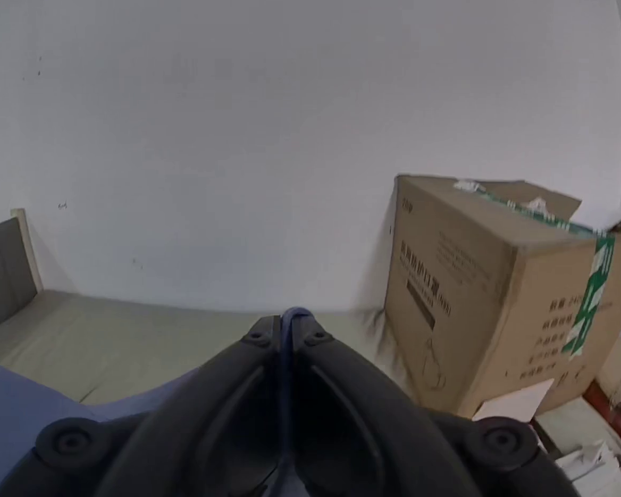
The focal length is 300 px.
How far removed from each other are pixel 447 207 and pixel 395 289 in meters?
0.430

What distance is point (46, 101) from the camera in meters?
0.753

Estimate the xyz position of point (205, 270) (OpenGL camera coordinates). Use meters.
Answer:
(-0.374, -0.085, -1.042)

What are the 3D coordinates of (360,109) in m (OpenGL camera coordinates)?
(0.161, 0.423, -0.857)

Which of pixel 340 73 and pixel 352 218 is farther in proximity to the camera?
pixel 352 218

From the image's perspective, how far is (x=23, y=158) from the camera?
0.828 metres

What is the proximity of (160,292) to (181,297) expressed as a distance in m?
0.089

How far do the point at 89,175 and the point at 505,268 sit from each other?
1246 mm

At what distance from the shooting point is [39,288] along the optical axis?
1.022m

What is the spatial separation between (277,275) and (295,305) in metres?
0.137

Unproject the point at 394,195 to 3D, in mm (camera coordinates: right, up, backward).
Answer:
(284, 170, -976)

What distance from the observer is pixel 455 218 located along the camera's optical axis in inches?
22.87

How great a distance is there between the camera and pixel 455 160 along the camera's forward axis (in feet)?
3.077

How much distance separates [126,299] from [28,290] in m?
0.510

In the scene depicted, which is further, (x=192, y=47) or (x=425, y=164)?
(x=425, y=164)

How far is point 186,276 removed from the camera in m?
1.050

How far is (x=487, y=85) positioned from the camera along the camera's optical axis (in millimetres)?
828

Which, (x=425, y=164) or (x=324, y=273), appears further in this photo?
(x=324, y=273)

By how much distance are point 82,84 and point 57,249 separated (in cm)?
70.0

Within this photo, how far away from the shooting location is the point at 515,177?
980mm

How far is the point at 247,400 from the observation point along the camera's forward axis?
7.6cm
